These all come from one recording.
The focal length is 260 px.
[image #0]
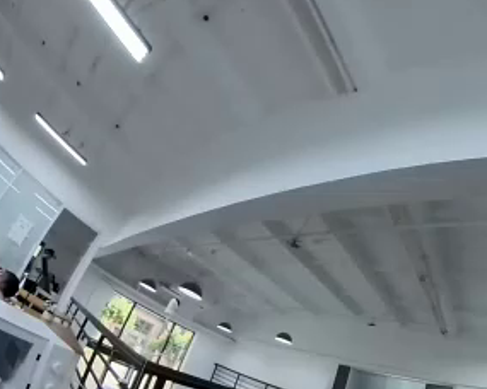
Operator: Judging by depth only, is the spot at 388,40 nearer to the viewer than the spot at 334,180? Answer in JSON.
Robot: {"value": false}
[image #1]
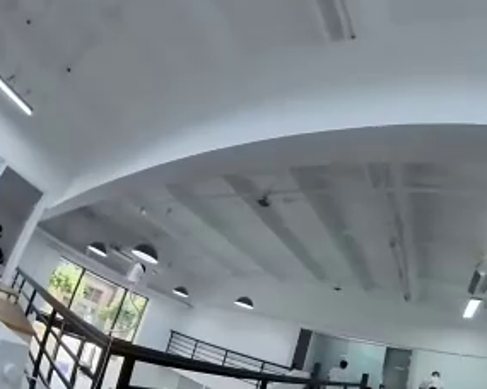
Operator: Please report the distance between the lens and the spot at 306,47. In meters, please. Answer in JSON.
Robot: {"value_m": 2.33}
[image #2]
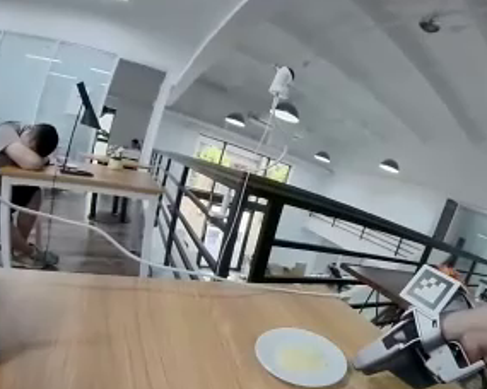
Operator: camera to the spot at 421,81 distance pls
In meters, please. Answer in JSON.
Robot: {"value_m": 3.77}
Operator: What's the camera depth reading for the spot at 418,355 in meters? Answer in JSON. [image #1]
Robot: {"value_m": 4.14}
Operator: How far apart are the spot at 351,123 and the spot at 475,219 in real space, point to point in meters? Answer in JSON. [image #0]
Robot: {"value_m": 2.03}
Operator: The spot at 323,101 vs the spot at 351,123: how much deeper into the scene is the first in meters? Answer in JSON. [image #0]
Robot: {"value_m": 0.76}
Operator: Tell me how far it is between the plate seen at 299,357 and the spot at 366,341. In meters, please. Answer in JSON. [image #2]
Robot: {"value_m": 0.19}
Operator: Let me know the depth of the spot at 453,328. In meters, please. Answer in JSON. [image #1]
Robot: {"value_m": 3.99}
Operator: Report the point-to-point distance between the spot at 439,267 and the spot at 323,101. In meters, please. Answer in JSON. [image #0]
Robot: {"value_m": 2.85}
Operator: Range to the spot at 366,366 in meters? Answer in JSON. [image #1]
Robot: {"value_m": 4.89}
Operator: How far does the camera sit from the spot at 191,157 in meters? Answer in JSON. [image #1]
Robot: {"value_m": 1.82}
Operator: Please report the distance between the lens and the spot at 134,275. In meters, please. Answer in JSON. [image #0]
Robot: {"value_m": 7.66}
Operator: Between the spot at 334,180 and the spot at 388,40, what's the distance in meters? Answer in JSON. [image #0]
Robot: {"value_m": 1.40}
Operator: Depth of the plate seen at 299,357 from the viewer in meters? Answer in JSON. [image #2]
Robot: {"value_m": 0.35}
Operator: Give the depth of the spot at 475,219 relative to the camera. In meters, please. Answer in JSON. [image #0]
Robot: {"value_m": 2.16}
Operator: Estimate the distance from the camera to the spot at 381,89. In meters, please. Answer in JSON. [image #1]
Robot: {"value_m": 1.23}
